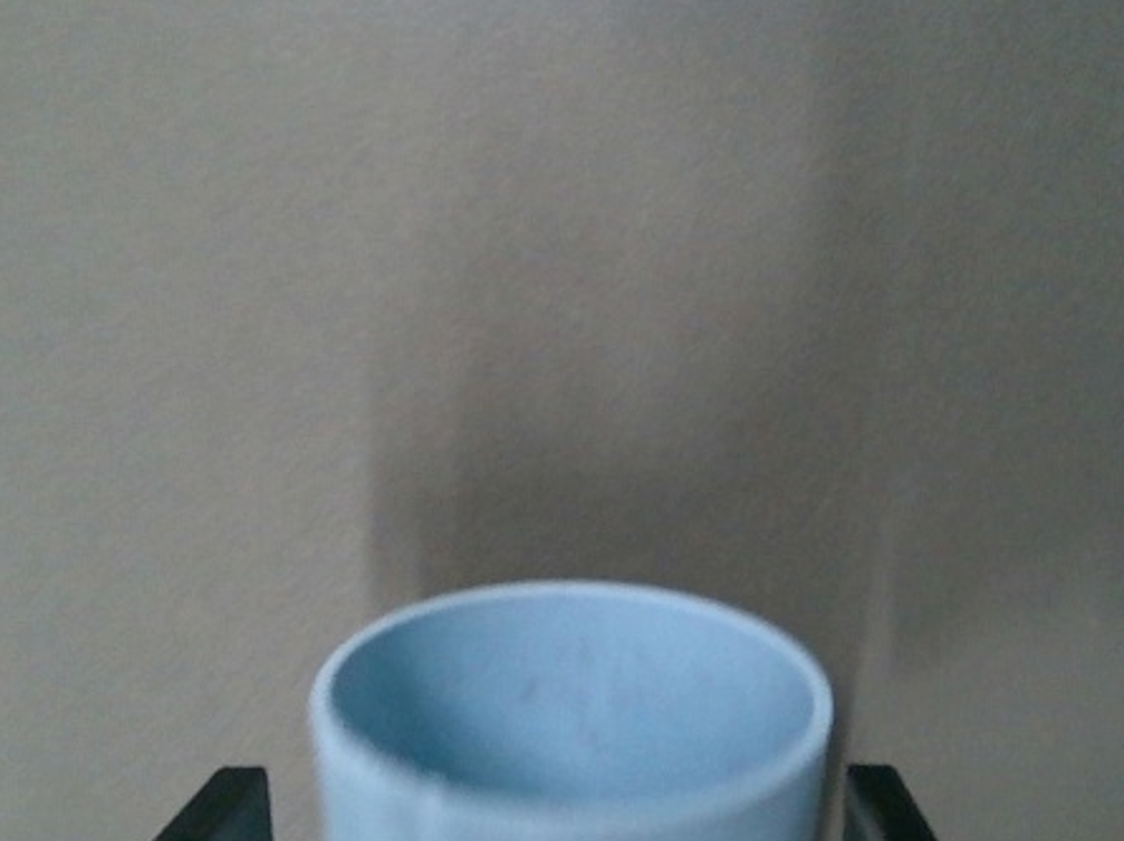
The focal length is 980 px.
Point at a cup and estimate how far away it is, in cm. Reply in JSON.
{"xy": [572, 769], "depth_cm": 16.9}
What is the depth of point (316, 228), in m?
0.19
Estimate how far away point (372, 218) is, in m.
0.18
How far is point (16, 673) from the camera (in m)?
0.20
